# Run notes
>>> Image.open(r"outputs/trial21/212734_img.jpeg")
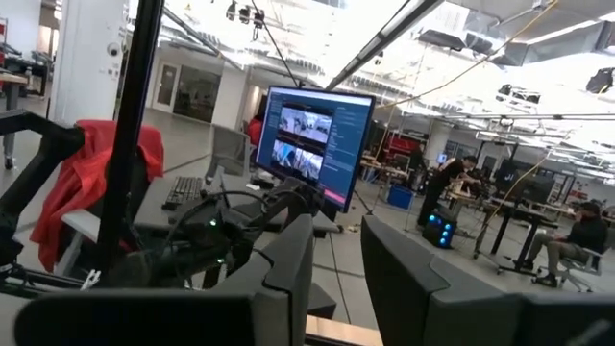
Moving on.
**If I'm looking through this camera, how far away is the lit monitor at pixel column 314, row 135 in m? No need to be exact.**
1.3 m

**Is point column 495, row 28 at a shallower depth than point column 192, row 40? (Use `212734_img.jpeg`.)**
yep

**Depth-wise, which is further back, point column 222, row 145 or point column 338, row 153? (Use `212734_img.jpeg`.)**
point column 222, row 145

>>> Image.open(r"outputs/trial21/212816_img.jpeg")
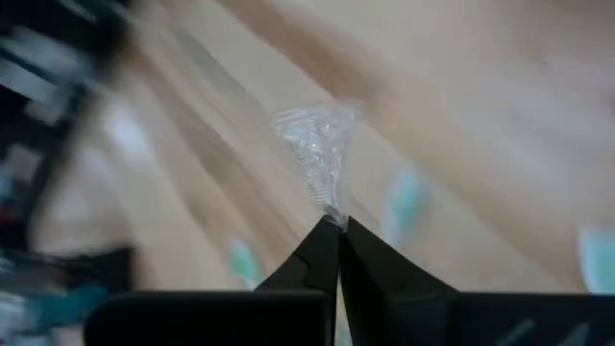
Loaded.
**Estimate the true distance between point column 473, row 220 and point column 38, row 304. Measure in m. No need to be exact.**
0.4 m

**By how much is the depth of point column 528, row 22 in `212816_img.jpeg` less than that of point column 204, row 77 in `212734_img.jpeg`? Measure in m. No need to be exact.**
5.1 m

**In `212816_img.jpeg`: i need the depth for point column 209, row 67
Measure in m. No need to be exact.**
0.3 m

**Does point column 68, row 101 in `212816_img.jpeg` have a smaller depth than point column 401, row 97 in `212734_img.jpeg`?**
yep

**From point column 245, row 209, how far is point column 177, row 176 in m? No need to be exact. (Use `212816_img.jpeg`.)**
0.1 m

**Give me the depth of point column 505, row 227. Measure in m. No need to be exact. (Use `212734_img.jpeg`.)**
4.6 m

